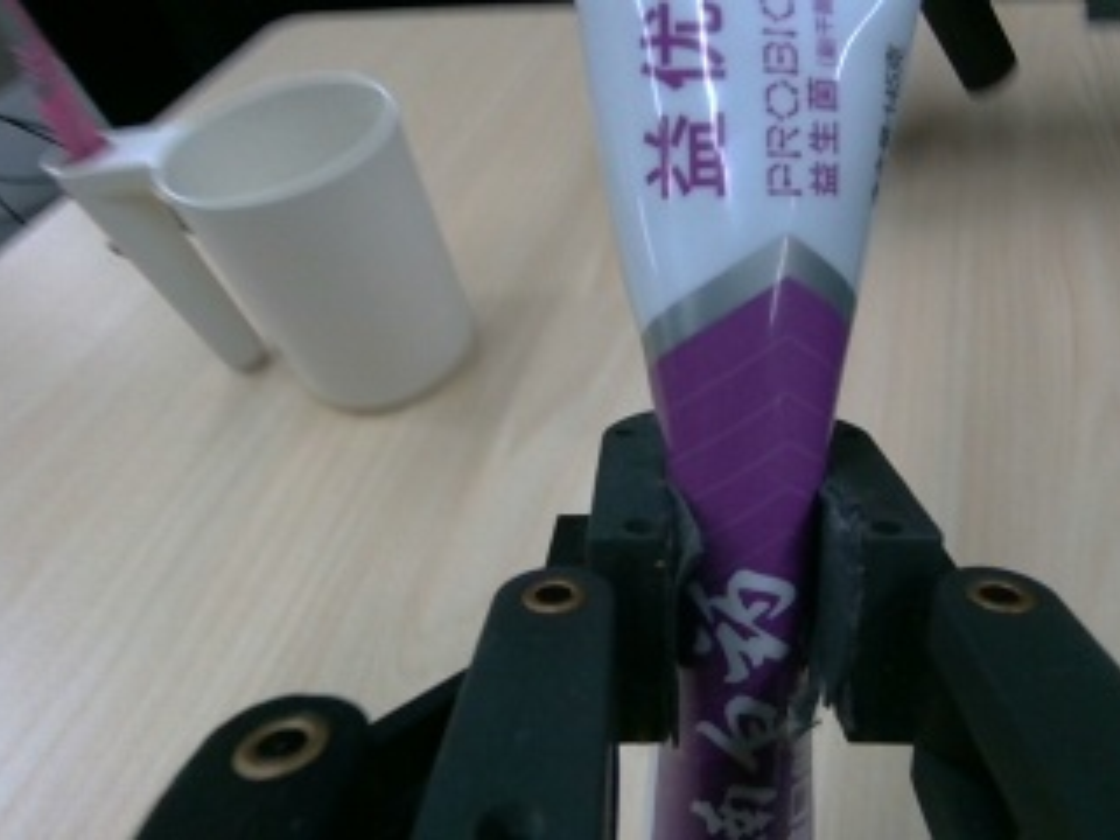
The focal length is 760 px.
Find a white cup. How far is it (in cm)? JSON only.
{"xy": [306, 183], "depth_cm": 21.6}
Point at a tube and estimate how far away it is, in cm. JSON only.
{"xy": [743, 85], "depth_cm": 7.3}
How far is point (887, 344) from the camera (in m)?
0.282
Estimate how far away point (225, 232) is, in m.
0.221
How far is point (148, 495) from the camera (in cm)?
28.1
